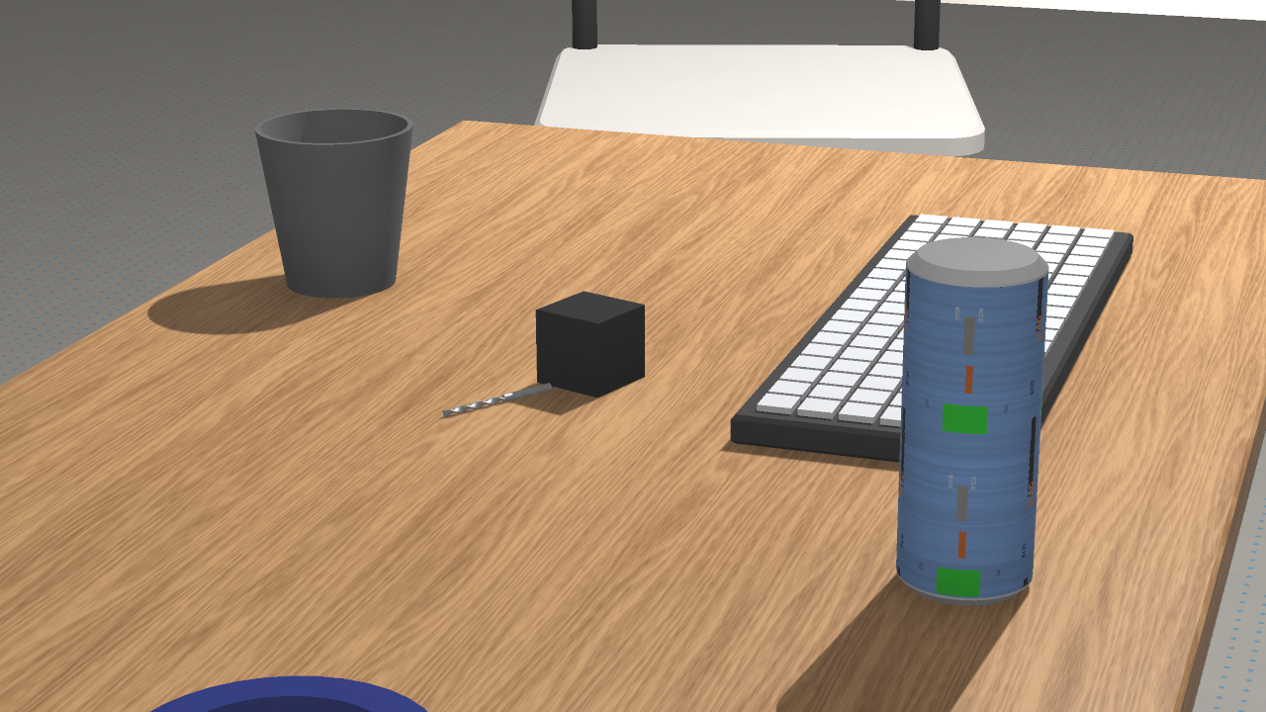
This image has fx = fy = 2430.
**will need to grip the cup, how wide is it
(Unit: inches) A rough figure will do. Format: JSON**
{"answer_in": 3}

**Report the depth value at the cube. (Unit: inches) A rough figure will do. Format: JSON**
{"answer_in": 45}

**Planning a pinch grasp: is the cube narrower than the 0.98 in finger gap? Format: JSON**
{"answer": false}

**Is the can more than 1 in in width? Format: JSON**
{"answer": true}

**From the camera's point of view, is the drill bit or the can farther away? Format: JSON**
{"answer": "drill bit"}

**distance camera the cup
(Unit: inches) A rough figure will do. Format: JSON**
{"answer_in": 51}

